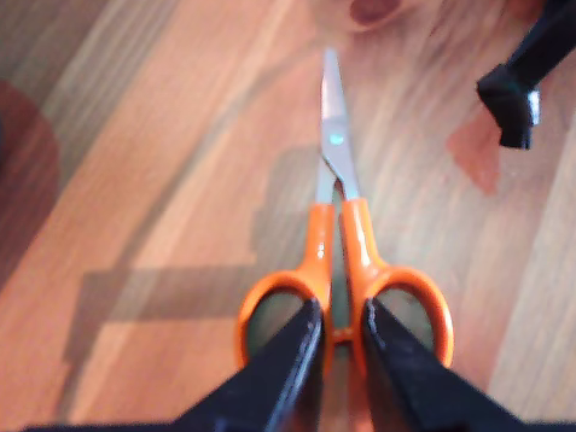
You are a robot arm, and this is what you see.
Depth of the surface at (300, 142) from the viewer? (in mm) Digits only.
157
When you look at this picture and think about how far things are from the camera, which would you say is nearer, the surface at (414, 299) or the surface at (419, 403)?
surface at (419, 403)
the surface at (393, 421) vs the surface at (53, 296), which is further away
surface at (53, 296)
